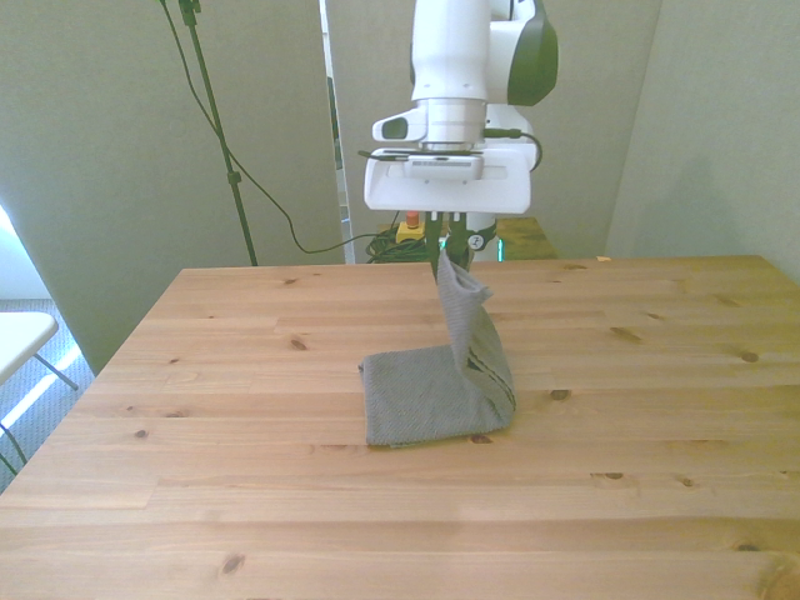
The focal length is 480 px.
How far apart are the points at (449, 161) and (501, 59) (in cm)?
13.9
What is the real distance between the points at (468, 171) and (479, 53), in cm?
12.5
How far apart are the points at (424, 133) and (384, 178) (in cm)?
7.5
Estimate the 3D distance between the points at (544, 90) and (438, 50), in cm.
16.2
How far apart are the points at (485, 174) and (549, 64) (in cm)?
15.4
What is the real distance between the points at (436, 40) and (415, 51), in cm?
3.0
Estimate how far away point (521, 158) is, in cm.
55.2
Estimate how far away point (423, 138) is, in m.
0.544
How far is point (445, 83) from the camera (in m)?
0.521
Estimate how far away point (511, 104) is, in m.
0.622
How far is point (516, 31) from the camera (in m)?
0.574
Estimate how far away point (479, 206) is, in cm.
57.6
